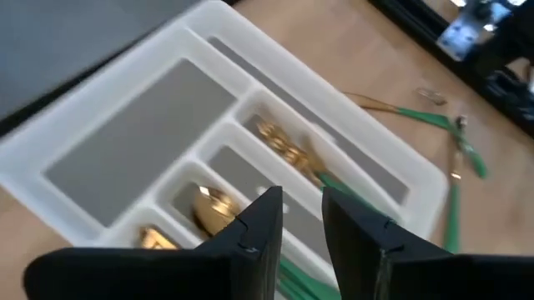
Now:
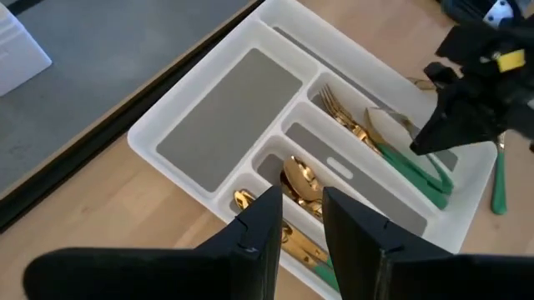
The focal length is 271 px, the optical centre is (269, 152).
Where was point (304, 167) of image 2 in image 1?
[221, 201]
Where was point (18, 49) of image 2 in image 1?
out of view
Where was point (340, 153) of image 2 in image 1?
[274, 182]
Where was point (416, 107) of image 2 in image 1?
[362, 133]
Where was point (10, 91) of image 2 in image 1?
out of view
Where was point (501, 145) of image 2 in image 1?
[455, 176]
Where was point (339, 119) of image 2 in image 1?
[273, 143]
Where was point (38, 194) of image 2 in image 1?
out of view
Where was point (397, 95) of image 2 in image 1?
[342, 118]
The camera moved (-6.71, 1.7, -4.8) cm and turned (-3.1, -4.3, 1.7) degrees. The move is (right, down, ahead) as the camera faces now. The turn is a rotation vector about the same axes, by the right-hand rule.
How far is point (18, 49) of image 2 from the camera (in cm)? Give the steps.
Match in image 1: out of view, so can't triangulate
Depth by eye ~ 105.3 cm
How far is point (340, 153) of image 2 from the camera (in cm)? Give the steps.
Match in image 1: (274, 182)
Lens distortion: small
Corrected for the turn = (274, 182) rotated by (3.1, 4.3, -1.7) degrees = (295, 167)
Disparity in x = 295 - 340 = -45 px
Pixels from centre = 295 - 269 = 26 px
Depth = (focal length * move right - pixels from centre * move ahead) / disparity = (271 * (-6.71) - 26 * (-4.8)) / (-45) = (-1818.41 - (-124.8)) / (-45) = -1693.61 / (-45) = 37.6 cm
